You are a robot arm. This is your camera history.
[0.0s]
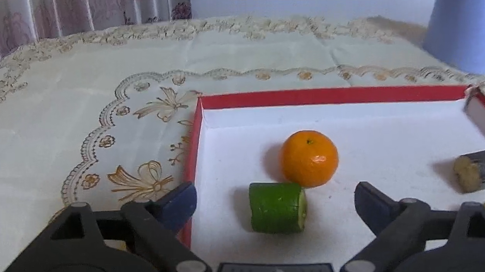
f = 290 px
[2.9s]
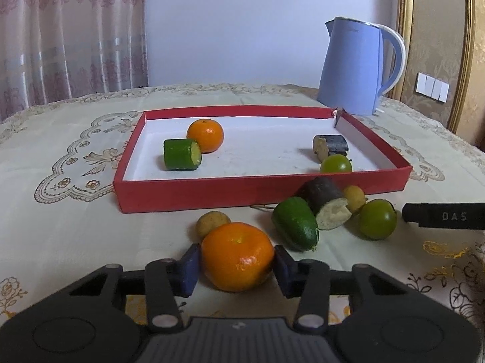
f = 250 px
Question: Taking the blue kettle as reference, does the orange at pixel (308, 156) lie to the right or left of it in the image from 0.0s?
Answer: Left

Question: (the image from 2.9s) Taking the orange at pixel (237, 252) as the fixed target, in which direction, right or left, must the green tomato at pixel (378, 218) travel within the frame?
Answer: Left

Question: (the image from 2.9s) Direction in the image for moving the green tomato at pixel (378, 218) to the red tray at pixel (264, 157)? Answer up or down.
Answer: Up

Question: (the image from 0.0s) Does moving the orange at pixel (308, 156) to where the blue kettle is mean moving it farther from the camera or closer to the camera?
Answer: Farther

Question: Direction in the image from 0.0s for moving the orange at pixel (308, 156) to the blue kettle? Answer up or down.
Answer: Up

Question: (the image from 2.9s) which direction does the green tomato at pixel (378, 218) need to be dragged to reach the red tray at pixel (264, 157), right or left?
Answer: Left

